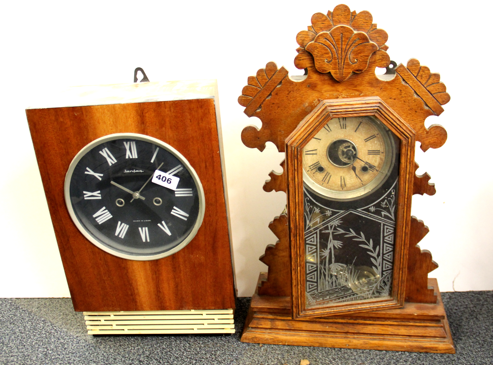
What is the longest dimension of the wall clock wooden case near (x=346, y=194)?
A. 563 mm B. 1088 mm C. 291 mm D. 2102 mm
A

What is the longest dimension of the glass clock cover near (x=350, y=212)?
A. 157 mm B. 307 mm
B

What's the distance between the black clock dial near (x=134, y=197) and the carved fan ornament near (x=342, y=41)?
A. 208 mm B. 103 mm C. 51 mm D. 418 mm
D

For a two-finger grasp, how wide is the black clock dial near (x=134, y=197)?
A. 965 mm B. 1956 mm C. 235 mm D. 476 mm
C

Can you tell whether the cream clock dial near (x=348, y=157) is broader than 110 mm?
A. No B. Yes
B

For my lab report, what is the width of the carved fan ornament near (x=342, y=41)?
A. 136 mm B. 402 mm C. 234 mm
A

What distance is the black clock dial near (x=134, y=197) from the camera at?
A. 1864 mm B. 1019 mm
B

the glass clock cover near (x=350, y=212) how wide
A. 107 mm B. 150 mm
B

